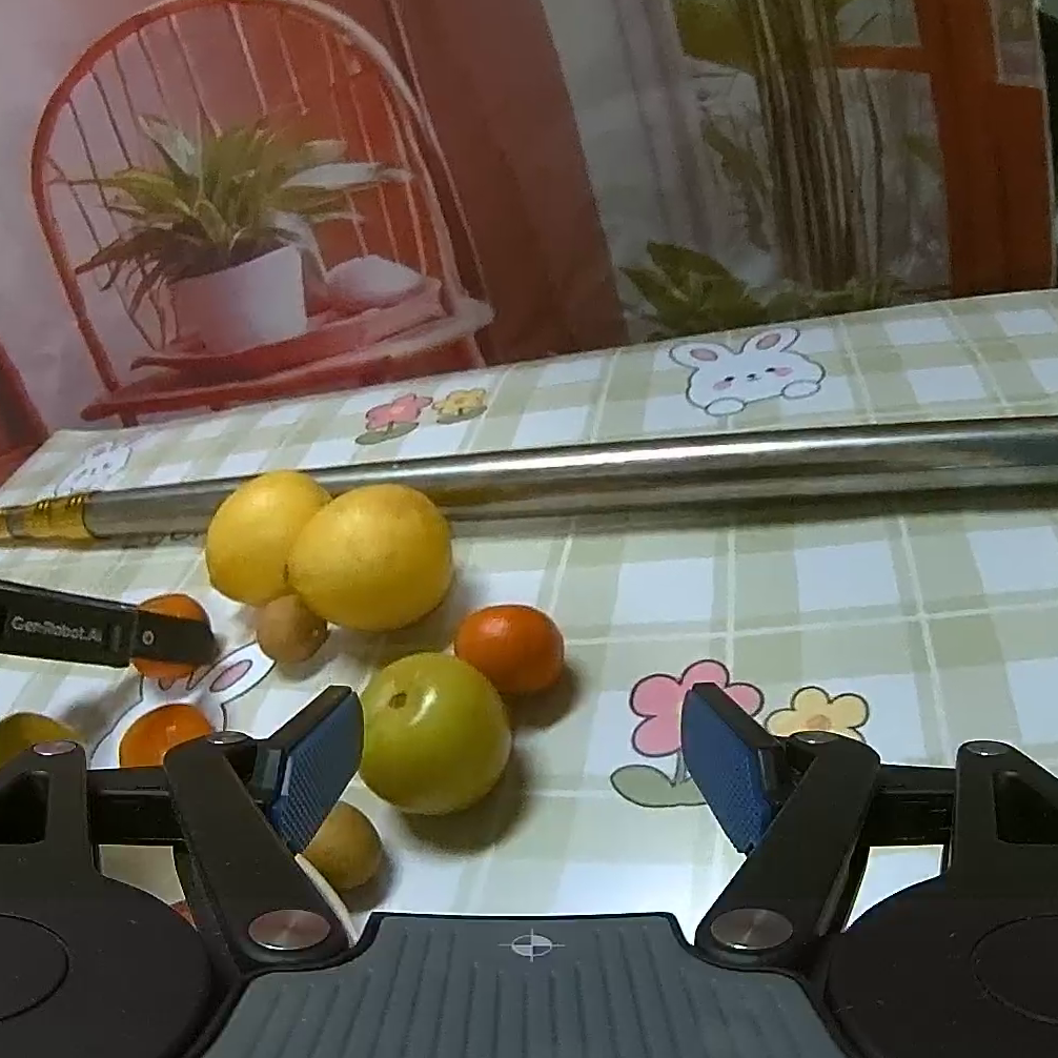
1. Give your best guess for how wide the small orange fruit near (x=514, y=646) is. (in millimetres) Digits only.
34
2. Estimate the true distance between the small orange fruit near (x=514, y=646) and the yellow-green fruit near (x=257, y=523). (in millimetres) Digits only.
130
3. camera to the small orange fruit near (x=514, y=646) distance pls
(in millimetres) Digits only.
241
